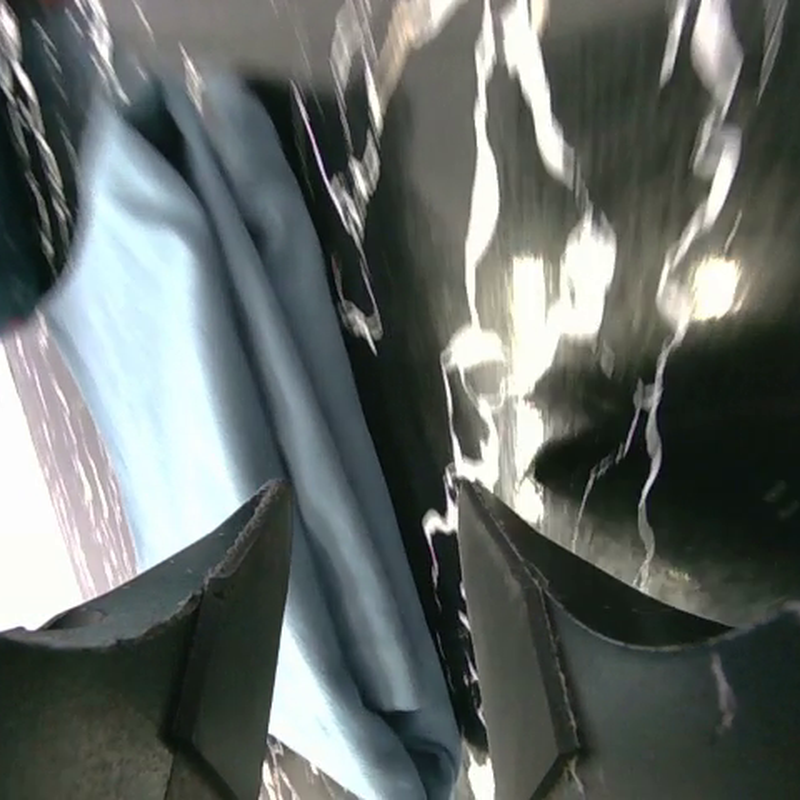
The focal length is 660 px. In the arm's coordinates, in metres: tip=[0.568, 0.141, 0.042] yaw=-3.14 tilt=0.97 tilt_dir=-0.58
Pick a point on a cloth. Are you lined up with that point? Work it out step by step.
Cloth: pixel (192, 317)
Spot straight below the gripper: (461, 455)
Gap right in the image ~ -0.064 m
Gap up in the image ~ 0.030 m
Image right, in the arm's axes = (cos(yaw), sin(yaw)) = (cos(-3.14), sin(-3.14)) = (-1.000, -0.002)
Image up, in the arm's axes = (-sin(yaw), cos(yaw)) = (0.002, -1.000)
Move = gap right * image right + gap up * image up = -0.064 * (-1.000, -0.002) + 0.030 * (0.002, -1.000) = (0.064, -0.030) m
Target = tip + move = (0.568, 0.141) + (0.064, -0.030) = (0.632, 0.111) m
Length of the move = sqrt(0.064**2 + (-0.030)**2) = 0.071 m
Lined up (within 0.02 m)? 0.071 >= 0.02, so no
